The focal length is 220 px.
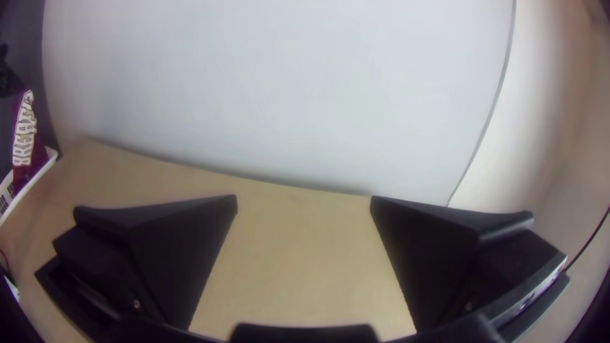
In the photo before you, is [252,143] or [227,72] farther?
[252,143]

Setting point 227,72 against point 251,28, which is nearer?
point 251,28

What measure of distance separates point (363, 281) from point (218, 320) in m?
0.268

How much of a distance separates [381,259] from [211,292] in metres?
0.335

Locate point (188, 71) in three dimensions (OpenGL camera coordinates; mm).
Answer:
(-328, 208, -525)

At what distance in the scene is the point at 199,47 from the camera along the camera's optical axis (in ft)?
1.618

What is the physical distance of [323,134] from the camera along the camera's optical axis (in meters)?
0.606

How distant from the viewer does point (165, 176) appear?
506 mm

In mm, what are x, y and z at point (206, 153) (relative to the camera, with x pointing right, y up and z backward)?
(-320, -25, -654)

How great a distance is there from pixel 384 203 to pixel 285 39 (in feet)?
1.606

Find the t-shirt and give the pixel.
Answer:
(42, 156)

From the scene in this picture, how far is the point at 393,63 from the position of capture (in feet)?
1.636

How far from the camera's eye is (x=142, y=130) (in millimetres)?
625

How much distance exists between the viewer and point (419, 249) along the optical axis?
6.5 cm

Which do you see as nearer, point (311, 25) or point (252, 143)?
point (311, 25)

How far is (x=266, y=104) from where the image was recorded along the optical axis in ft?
1.865

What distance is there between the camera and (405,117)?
1.859 ft

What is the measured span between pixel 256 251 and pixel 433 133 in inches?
22.77
